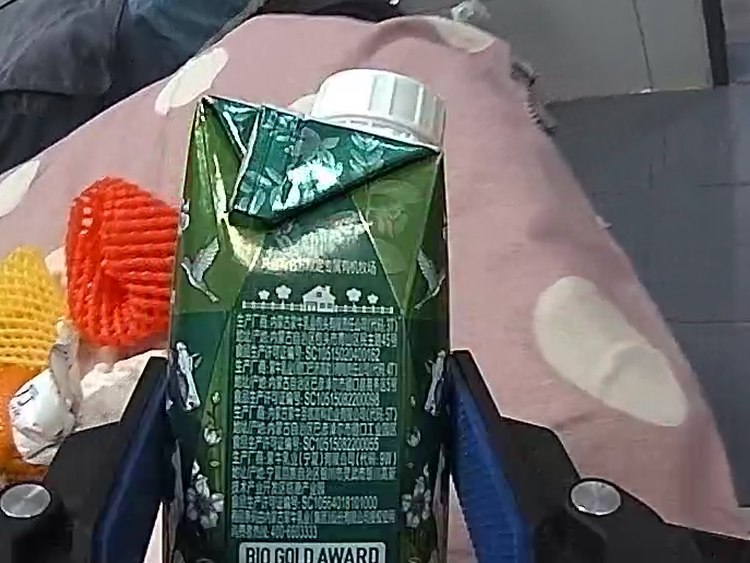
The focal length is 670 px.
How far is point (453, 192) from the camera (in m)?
0.280
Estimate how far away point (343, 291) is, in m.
0.106
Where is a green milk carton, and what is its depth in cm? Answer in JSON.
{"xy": [307, 518], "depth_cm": 9.4}
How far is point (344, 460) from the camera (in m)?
0.098
